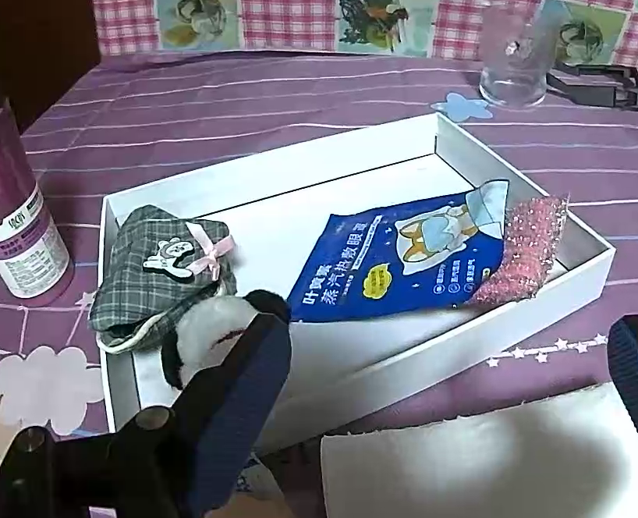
### Which one is deeper in the image, pixel <302, 391> or pixel <264, 236>?
pixel <264, 236>

### Is pixel <475, 393> more in the foreground than pixel <119, 198>?
yes

### Tell me the distance from the viewpoint to pixel <590, 164>.
35.1 centimeters

### Tell me the distance from the viewpoint to pixel <386, 263>.
25.7 centimeters

